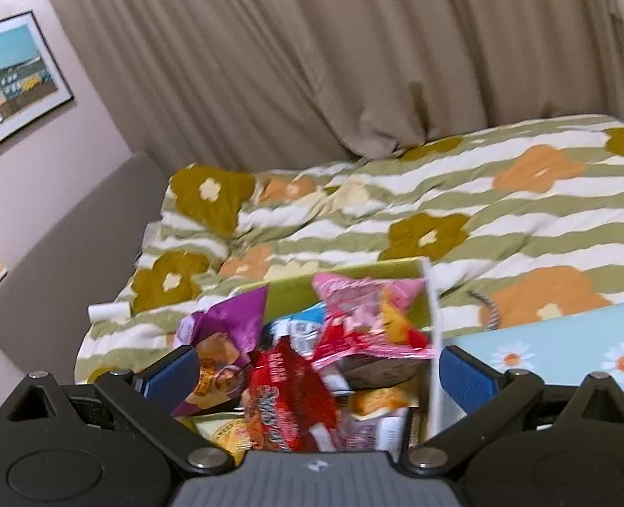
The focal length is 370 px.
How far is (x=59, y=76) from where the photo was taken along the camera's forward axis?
1.212m

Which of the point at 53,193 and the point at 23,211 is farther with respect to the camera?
the point at 53,193

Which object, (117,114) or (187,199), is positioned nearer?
(187,199)

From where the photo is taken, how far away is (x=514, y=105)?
1213 millimetres

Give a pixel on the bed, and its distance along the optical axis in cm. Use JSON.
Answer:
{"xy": [512, 203], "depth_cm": 83.2}

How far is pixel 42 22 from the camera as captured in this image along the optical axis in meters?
1.107

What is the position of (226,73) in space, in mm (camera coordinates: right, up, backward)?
(-343, 721, -1353)

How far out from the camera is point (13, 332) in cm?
86.6

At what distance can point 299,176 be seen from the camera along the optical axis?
4.713 feet

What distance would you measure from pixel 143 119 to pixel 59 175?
18.76 inches

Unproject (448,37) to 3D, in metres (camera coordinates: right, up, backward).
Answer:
(0.477, 0.761, -1.099)

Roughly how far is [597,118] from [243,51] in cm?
134.7

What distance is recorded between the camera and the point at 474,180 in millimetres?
1001

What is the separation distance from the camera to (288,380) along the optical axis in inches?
8.80

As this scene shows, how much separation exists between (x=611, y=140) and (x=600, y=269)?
56.8 centimetres

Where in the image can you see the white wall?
(433, 343)

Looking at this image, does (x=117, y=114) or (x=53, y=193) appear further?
(x=117, y=114)

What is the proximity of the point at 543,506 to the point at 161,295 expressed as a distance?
3.740 feet

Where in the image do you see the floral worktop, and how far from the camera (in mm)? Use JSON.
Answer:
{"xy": [612, 353], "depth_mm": 313}

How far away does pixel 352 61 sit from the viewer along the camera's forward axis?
3.938 ft
